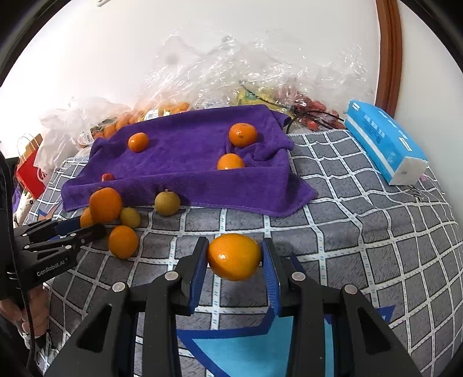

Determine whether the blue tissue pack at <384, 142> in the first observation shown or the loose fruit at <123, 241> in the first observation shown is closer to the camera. That would be the loose fruit.
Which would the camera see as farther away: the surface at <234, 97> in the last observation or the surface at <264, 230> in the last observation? The surface at <234, 97> in the last observation is deeper.
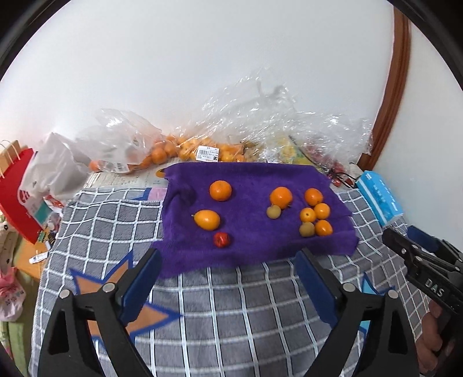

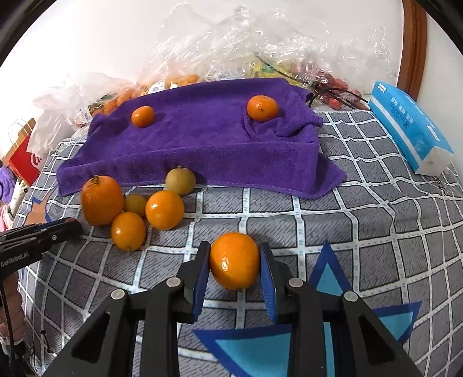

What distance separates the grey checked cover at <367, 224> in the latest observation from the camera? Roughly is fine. It's roughly 11cm from the lens.
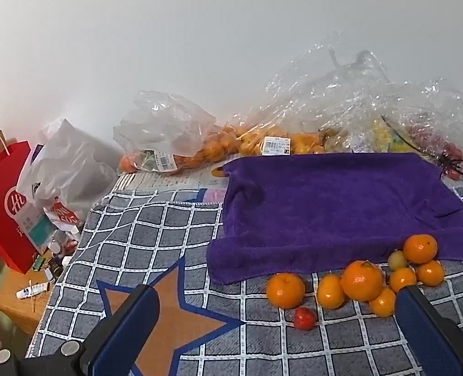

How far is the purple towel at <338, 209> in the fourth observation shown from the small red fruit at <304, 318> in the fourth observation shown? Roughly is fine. The distance is about 19cm.
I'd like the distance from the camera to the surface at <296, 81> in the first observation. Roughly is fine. Depth: 29cm.
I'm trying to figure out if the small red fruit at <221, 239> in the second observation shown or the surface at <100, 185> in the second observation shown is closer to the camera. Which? I'd say the small red fruit at <221, 239> in the second observation shown.
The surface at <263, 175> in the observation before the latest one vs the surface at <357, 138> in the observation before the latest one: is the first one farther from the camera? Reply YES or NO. NO
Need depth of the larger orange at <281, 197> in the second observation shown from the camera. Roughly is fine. Somewhere near 32cm.
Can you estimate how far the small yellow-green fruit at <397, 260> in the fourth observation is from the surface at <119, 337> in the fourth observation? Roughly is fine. roughly 32cm
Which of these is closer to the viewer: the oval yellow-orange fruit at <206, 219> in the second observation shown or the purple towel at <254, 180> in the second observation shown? The oval yellow-orange fruit is closer.
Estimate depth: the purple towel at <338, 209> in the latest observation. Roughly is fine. Roughly 39cm from the viewpoint.
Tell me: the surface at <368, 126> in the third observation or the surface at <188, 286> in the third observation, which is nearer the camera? The surface at <188, 286> in the third observation is the nearer one.
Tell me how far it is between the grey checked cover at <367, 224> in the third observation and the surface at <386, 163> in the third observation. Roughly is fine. I'd say 11cm.
